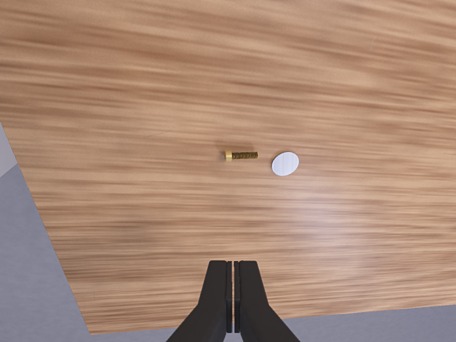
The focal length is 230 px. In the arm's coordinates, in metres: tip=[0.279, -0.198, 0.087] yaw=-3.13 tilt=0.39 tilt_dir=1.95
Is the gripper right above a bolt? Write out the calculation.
Bolt: at (239, 155)
Spot straight below the gripper: (216, 172)
Gap right in the image ≈ 0.019 m
Gap up in the image ≈ 0.019 m
Image right, in the arm's axes = (cos(yaw), sin(yaw)) = (cos(-3.13), sin(-3.13)) = (-1.000, -0.012)
Image up, in the arm's axes = (-sin(yaw), cos(yaw)) = (0.012, -1.000)
Move = gap right × image right + gap up × image up = 0.019 × (-1.000, -0.012) + 0.019 × (0.012, -1.000) = (-0.019, -0.019) m
Target = tip + move = (0.279, -0.198) + (-0.019, -0.019) = (0.260, -0.217) m
Distance to move = √((-0.019)² + (-0.019)²) = 0.027 m
Lined up (within 0.02 m)? 0.027 ≥ 0.02, so no
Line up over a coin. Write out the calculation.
Coin: at (285, 163)
Spot straight below the gripper: (216, 172)
Gap right in the image ≈ 0.061 m
Gap up in the image ≈ 0.003 m
Image right, in the arm's axes = (cos(yaw), sin(yaw)) = (cos(-3.13), sin(-3.13)) = (-1.000, -0.012)
Image up, in the arm's axes = (-sin(yaw), cos(yaw)) = (0.012, -1.000)
Move = gap right × image right + gap up × image up = 0.061 × (-1.000, -0.012) + 0.003 × (0.012, -1.000) = (-0.061, -0.004) m
Target = tip + move = (0.279, -0.198) + (-0.061, -0.004) = (0.218, -0.202) m
Distance to move = √((-0.061)² + (-0.004)²) = 0.061 m
Already lined up (within 0.02 m)? 0.061 ≥ 0.02, so no
